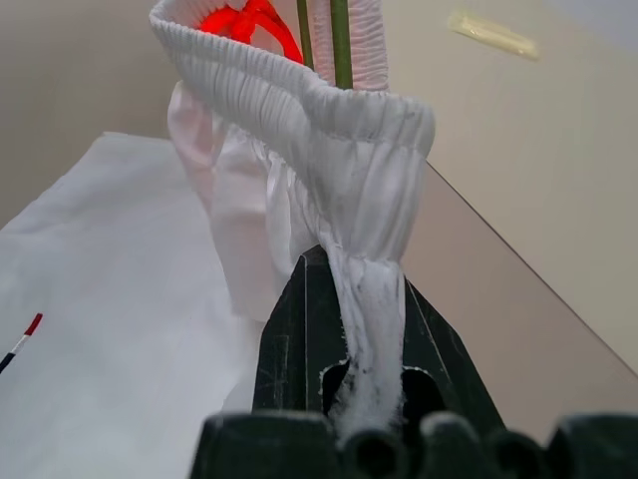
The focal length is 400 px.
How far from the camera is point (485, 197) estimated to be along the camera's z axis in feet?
1.10

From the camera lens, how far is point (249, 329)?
22.8 cm

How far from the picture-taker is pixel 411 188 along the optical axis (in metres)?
0.06

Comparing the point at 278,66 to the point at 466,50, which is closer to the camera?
the point at 278,66

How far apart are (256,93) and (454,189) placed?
0.27m

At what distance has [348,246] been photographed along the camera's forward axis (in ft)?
0.22

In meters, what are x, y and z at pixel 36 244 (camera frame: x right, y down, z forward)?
(-0.174, 0.005, 0.244)

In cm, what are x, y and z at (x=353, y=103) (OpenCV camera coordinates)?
(0.6, -2.1, 6.0)

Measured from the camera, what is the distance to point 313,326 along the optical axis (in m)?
0.06

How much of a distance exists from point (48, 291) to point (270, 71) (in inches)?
8.28

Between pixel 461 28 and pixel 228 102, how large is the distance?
0.50 m

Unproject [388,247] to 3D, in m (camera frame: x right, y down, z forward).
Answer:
(0.012, 0.002, 0.066)

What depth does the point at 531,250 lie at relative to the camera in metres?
0.31

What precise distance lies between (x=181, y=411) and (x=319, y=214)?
17.2 centimetres

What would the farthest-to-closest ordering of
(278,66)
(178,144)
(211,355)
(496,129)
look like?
(496,129), (211,355), (178,144), (278,66)

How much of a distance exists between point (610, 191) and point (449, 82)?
0.19 metres

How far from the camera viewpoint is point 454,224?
311 millimetres

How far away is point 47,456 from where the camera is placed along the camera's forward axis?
0.599 ft

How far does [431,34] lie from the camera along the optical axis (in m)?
0.48

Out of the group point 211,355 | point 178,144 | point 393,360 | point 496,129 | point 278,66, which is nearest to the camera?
point 393,360

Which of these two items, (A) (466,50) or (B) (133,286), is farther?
(A) (466,50)

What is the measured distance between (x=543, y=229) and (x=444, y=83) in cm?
20.0
